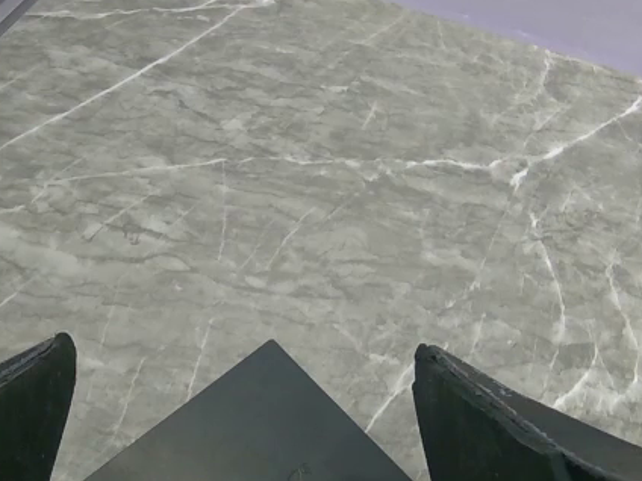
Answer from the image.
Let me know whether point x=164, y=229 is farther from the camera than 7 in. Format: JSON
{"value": true}

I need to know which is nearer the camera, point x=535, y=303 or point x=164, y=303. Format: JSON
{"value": "point x=164, y=303"}

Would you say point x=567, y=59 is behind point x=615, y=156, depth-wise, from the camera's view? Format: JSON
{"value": true}

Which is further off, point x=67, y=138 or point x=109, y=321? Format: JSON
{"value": "point x=67, y=138"}

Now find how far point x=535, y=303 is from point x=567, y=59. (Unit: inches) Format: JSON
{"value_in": 9.3}

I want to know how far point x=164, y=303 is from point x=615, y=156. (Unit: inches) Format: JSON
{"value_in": 11.9}

